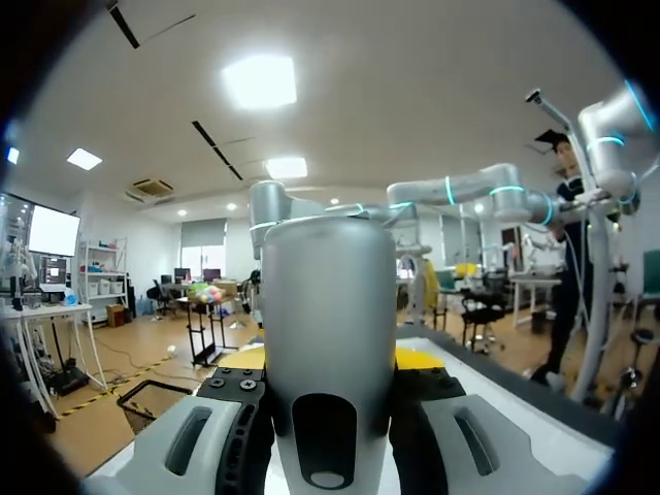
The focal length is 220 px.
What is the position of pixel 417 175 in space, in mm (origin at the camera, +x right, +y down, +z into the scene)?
(1487, -1438, 3577)

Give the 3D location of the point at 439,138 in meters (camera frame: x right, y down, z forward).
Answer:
(1.386, -1.543, 2.352)

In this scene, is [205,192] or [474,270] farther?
[474,270]

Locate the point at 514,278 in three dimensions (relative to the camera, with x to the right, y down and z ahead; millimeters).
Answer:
(2765, 367, 2525)

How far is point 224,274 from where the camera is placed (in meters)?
4.771

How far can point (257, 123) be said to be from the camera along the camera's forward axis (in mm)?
2020

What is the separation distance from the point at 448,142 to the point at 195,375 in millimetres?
4098

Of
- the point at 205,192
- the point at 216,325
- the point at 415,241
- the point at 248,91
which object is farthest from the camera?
the point at 205,192

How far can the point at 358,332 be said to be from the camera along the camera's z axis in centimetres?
6.7

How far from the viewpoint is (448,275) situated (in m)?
2.323

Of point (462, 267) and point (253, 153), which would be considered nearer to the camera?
point (253, 153)

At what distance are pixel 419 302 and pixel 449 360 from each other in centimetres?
184.1

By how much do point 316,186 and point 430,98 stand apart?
274.3 centimetres

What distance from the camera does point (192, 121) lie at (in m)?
1.655

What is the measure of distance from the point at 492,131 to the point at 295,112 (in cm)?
246.2

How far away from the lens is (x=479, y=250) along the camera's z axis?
4284 mm

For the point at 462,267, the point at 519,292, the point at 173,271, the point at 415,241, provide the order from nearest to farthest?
the point at 415,241 → the point at 519,292 → the point at 462,267 → the point at 173,271

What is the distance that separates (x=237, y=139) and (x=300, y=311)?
2.893m

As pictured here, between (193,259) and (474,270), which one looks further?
(193,259)

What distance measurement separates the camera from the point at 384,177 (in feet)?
12.180

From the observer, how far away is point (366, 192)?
13.858ft

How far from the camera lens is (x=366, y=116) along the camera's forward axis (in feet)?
6.739

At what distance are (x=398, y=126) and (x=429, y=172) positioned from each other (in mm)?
1521
